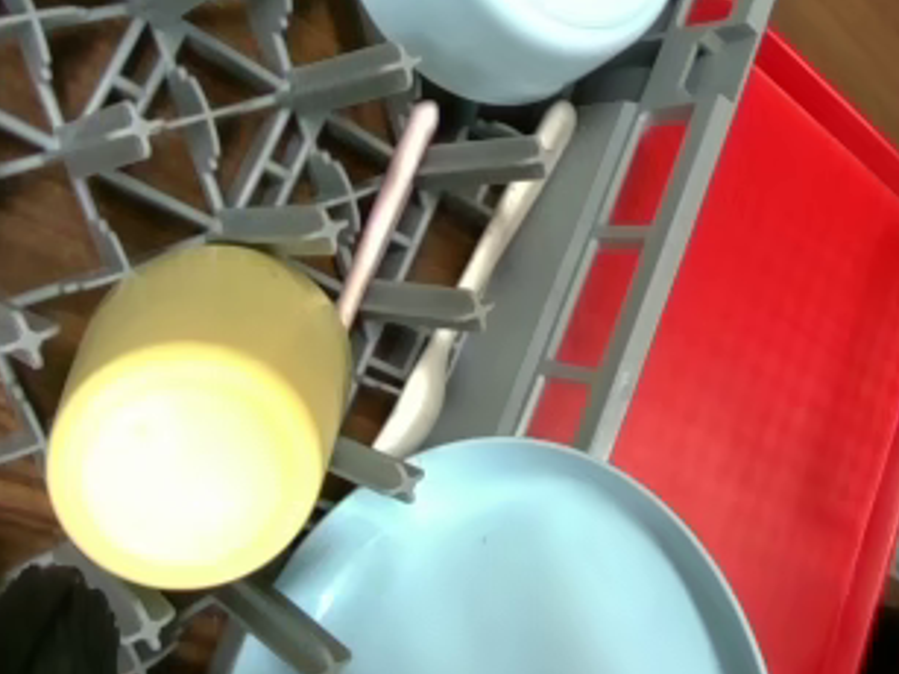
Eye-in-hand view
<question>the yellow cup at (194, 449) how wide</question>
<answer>Approximately 5.8 cm.</answer>
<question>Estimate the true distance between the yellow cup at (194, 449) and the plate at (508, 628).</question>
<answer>Approximately 12.2 cm.</answer>
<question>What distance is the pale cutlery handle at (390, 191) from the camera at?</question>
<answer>Approximately 31.9 cm.</answer>
